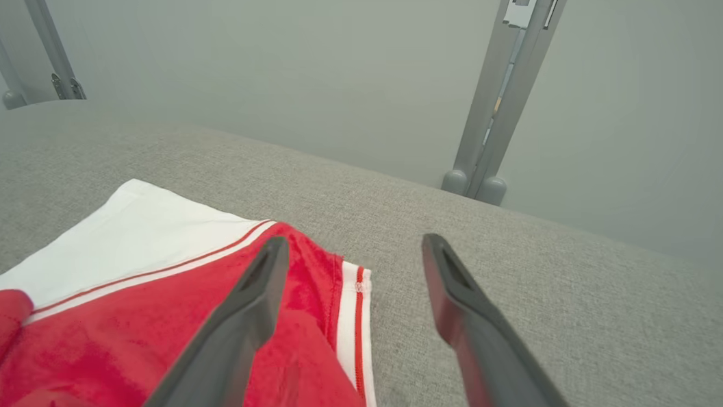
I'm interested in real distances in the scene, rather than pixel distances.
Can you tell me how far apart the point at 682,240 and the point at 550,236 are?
0.410 metres

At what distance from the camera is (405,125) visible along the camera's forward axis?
1.934 feet

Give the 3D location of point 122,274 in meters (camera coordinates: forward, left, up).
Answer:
(0.197, 0.148, -0.044)

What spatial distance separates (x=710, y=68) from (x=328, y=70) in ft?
1.676

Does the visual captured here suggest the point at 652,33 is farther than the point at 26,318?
Yes

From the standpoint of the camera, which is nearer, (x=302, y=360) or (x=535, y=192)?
(x=302, y=360)

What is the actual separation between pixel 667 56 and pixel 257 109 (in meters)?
0.639

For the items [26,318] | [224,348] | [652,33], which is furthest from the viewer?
[652,33]

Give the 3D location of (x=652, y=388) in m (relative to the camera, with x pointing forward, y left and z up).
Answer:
(0.178, -0.156, -0.099)

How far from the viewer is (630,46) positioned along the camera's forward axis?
0.432 meters

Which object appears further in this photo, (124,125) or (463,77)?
(463,77)

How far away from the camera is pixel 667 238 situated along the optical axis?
53.0 centimetres

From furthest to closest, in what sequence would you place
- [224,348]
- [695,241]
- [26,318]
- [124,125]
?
[695,241] > [124,125] > [26,318] > [224,348]

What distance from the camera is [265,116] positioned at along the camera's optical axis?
2.233ft

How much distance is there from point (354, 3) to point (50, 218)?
47.3 centimetres

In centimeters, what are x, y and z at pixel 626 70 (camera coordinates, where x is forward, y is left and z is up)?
(44.6, -33.9, 17.0)

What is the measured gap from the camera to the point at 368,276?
0.212 m

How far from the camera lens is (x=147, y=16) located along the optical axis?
654 millimetres

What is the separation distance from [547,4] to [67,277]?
568 mm

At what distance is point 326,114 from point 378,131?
102mm

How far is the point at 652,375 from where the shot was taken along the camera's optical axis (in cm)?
18.5

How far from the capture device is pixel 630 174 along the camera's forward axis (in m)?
0.507

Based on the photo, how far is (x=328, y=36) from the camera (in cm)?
55.5
